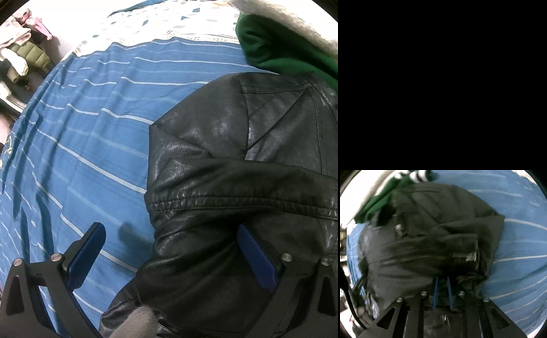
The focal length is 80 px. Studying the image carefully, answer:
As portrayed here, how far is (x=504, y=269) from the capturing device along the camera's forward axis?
0.101 m

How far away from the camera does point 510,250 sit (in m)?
0.096

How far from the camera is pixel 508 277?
9.8cm
